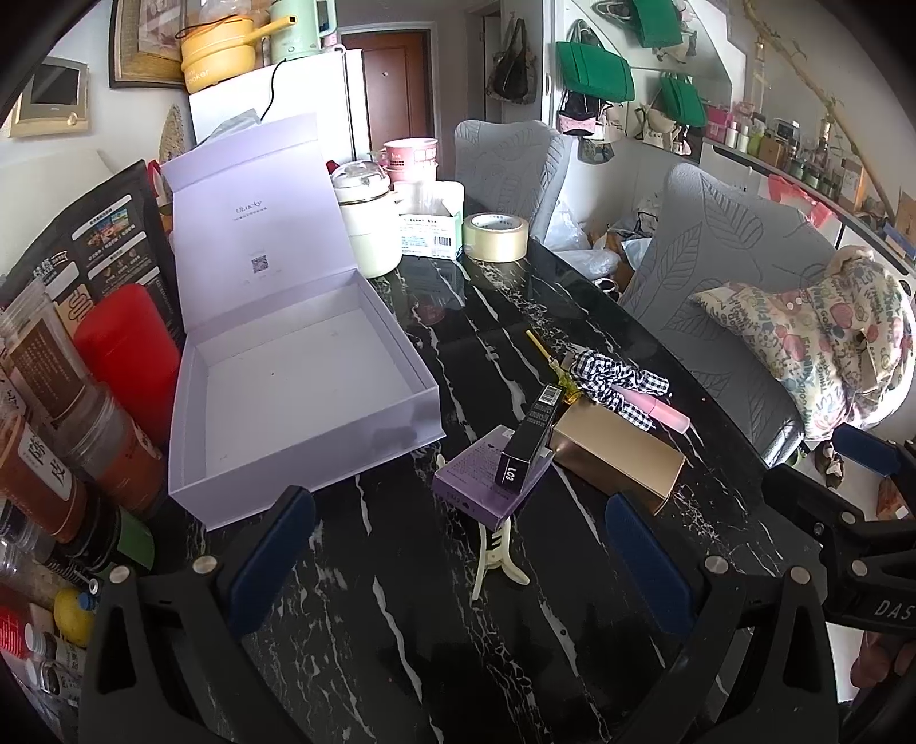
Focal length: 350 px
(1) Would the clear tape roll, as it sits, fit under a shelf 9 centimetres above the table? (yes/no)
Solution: yes
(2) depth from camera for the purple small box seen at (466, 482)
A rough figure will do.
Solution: 21 centimetres, roughly.
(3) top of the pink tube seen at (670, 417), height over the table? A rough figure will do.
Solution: It reaches 3 centimetres.
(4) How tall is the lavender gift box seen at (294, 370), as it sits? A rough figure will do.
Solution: Its top is 23 centimetres up.
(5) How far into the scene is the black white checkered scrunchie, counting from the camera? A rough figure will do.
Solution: 25 centimetres or so.
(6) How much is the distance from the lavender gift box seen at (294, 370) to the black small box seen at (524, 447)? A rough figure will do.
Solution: ~26 centimetres
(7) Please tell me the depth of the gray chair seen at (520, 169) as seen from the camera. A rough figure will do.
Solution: 64 centimetres.
